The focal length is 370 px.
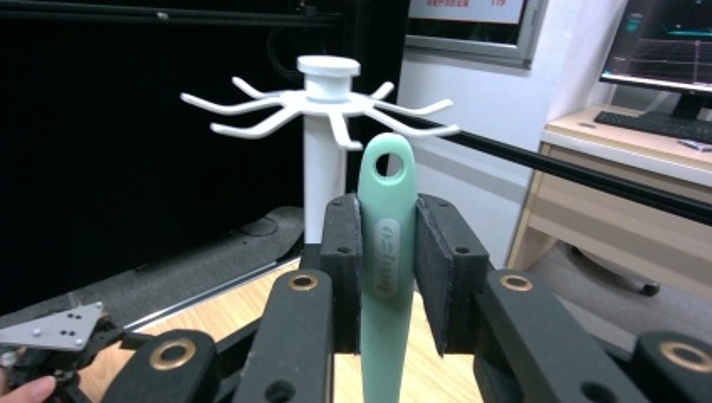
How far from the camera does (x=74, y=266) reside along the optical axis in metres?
1.29

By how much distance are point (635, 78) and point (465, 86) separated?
612 millimetres

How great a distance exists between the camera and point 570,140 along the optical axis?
124.1 cm

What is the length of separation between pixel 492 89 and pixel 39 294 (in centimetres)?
178.6

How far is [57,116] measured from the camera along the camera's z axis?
1084 mm

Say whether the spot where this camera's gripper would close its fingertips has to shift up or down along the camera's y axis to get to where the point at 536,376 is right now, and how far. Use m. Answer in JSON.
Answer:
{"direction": "down", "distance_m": 0.018}

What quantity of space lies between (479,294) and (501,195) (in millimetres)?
1543

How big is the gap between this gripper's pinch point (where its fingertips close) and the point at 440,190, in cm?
166.8

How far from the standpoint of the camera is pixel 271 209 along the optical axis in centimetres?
185.2

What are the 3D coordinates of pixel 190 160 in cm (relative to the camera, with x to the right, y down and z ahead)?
(-65.1, -16.1, 144.0)

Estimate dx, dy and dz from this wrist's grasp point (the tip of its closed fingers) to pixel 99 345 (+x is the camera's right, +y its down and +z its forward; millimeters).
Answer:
(-301, 158, 302)

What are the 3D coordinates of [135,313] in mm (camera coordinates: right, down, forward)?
(-827, 421, 1361)

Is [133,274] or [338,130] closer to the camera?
[338,130]

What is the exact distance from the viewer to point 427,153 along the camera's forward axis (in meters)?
1.73

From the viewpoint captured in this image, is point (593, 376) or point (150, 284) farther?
point (150, 284)

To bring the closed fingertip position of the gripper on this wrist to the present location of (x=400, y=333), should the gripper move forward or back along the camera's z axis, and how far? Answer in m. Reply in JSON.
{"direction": "forward", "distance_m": 0.020}

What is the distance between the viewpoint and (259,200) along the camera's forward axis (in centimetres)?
177.5

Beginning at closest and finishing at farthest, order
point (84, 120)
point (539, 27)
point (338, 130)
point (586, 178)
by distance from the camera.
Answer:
point (338, 130)
point (586, 178)
point (84, 120)
point (539, 27)

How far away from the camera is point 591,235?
1.32 m

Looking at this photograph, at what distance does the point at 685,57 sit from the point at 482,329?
1.69 meters

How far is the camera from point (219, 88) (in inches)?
55.09

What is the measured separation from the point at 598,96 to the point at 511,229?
70.1cm

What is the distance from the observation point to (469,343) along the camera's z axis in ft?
0.27

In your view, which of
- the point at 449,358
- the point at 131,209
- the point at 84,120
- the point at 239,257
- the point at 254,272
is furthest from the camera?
the point at 239,257

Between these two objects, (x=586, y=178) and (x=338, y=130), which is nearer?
(x=338, y=130)

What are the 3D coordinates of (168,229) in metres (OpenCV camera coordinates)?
(-0.766, 0.116, 1.494)

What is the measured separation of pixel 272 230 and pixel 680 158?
1.66 meters
